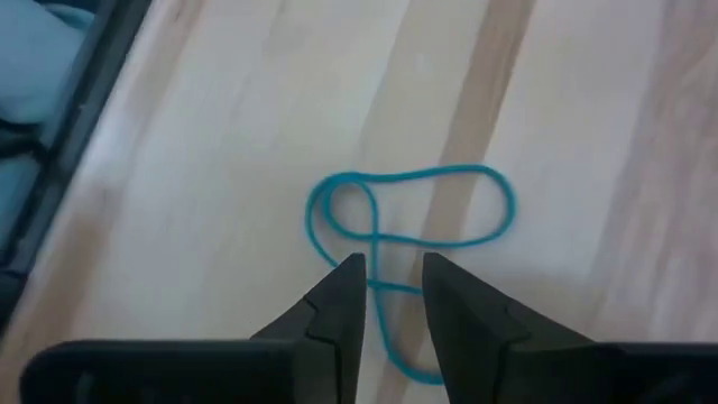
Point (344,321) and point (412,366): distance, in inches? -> Estimated: 2.5 inches.
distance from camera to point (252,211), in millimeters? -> That's 128 millimeters.
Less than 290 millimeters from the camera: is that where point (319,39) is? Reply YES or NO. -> YES.
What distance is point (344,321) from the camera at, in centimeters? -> Close to 6.5 centimeters.
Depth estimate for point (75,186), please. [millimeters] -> About 137 millimeters from the camera.
